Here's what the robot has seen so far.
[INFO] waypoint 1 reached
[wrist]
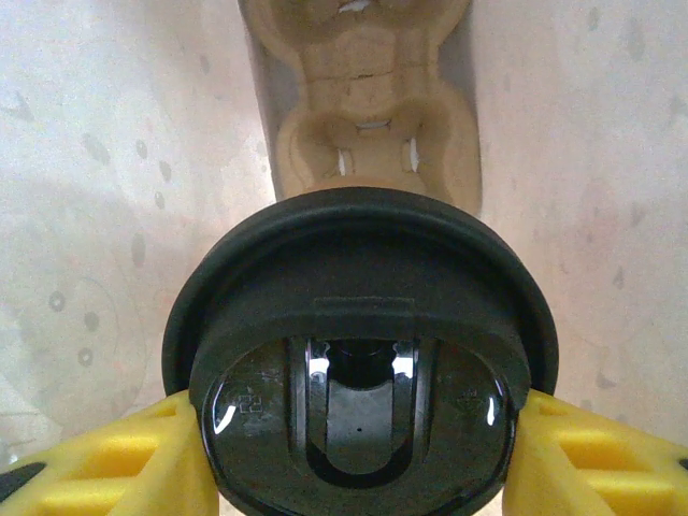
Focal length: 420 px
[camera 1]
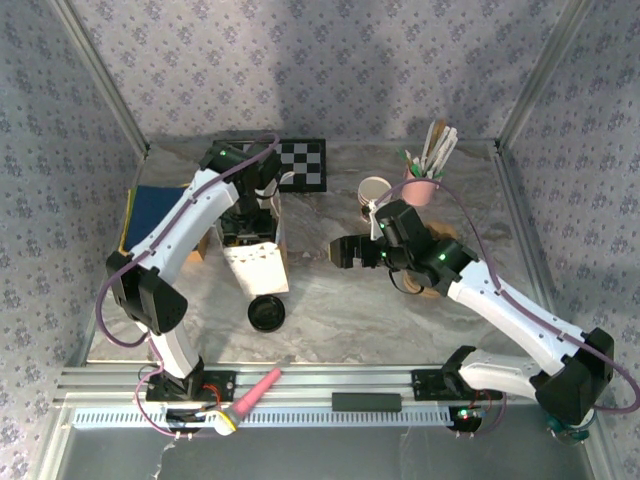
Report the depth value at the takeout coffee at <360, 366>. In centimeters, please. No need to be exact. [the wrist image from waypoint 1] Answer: 8 cm
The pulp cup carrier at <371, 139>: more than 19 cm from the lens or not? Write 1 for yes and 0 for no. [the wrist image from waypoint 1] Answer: 1
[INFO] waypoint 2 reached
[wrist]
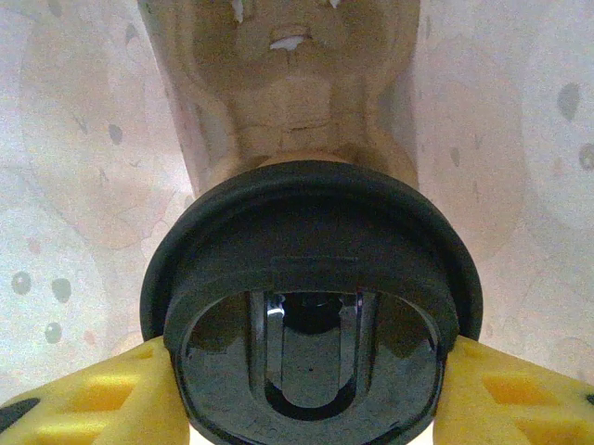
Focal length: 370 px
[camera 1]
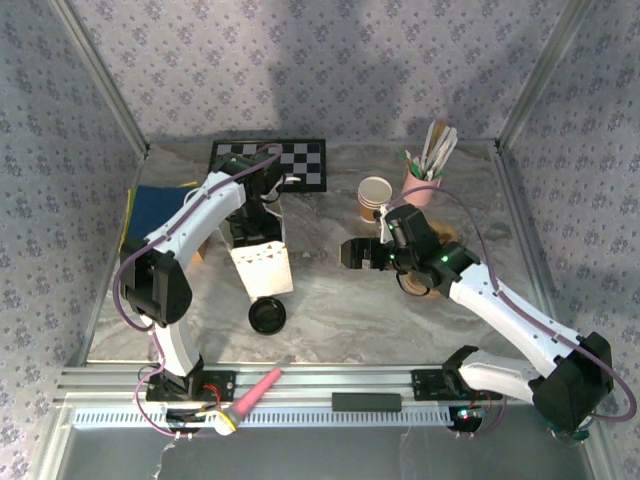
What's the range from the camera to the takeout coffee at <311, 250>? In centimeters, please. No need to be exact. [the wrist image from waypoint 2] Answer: 7 cm
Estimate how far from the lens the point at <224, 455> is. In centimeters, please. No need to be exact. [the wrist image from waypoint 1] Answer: 8 cm
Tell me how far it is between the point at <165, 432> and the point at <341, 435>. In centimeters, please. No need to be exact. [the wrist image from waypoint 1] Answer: 3 cm
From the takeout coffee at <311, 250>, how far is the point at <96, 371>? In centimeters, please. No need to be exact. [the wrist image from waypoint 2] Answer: 5 cm
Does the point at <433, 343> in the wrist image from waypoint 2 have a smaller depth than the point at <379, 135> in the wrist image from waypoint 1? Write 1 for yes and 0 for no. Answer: 1
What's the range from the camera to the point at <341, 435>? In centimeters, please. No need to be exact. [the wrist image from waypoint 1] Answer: 8 cm
